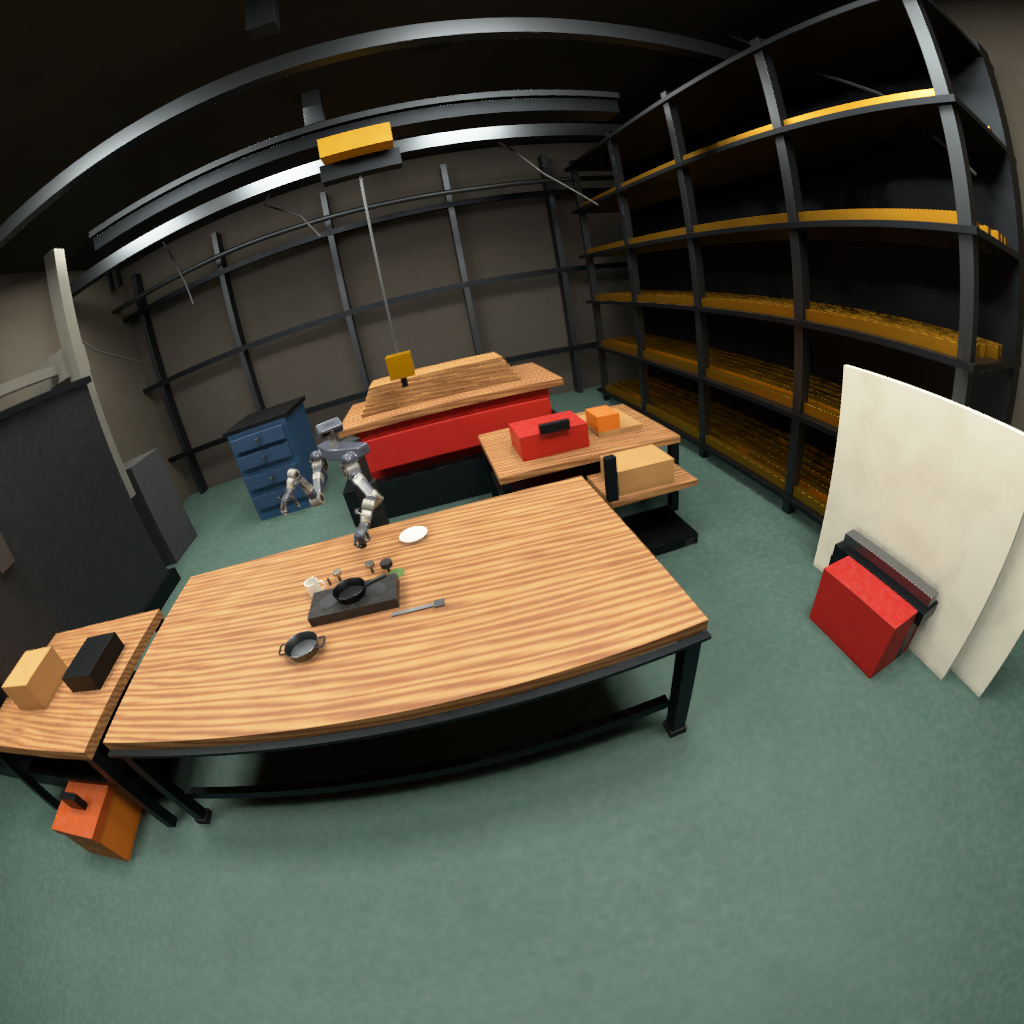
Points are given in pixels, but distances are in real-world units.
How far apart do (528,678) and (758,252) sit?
5118 millimetres

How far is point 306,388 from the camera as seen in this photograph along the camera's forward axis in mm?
7284

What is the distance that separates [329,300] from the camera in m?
6.68

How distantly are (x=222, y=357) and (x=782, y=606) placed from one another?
8726 mm

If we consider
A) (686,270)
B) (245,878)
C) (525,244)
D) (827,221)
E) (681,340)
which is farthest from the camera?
(525,244)

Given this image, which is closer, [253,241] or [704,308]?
[704,308]

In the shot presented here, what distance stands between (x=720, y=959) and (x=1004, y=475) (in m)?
2.58

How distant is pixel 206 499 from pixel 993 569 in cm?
1016.3

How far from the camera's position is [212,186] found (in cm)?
259.4

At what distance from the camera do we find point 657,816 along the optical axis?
1671mm

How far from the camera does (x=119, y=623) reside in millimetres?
2278

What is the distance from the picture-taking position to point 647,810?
5.619ft

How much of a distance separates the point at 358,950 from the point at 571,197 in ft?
31.92

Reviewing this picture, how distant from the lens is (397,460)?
458.4 cm

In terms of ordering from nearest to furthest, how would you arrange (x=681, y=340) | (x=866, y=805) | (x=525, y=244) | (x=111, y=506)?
1. (x=866, y=805)
2. (x=111, y=506)
3. (x=681, y=340)
4. (x=525, y=244)

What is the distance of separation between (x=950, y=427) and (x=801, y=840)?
2.23 meters

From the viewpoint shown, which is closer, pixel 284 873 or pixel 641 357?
pixel 284 873

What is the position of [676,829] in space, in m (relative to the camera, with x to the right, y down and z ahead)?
(0.774, 1.493, 1.585)

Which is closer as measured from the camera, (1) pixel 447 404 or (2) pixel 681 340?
(1) pixel 447 404

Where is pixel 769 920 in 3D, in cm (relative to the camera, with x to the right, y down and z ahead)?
(109.3, 173.4, 104.2)

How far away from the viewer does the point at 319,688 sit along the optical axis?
1636 mm

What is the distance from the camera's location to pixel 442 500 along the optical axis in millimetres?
4919

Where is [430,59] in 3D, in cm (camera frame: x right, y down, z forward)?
(-83.3, -462.6, 271.0)
